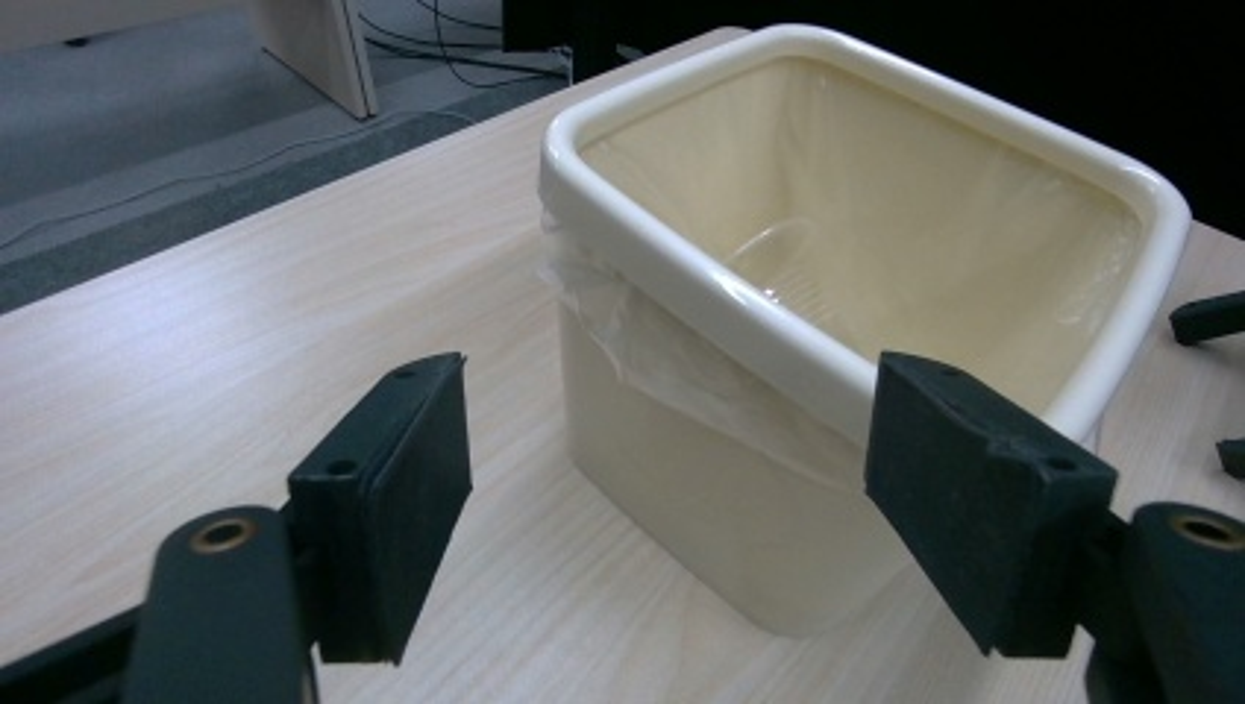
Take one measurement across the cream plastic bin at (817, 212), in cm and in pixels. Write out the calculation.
Actual size ~ 21.0 cm
Edge pixels: (696, 571), (920, 67)
Apparent size = sqrt((920 - 696)**2 + (571 - 67)**2) = 552 px
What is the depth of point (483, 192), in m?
0.42
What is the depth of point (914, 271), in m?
0.28
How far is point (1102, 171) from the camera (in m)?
0.21
